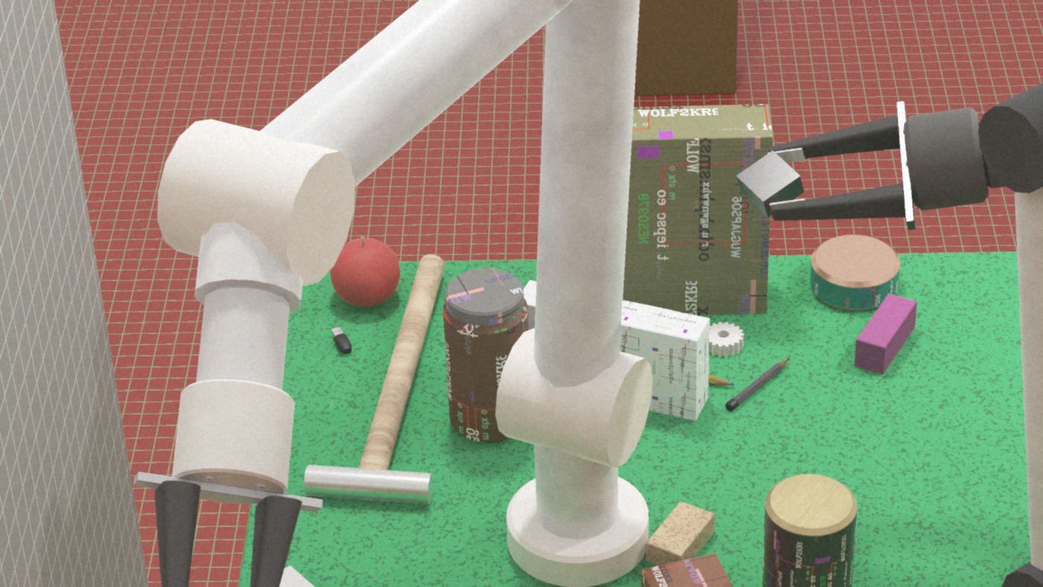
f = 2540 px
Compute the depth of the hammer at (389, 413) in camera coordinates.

229 centimetres.

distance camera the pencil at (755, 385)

233 centimetres.

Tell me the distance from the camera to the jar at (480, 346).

221 centimetres.

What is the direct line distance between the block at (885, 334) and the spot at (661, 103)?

179 centimetres.

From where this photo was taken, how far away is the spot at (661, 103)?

409 centimetres.

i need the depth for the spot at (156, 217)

388 centimetres.

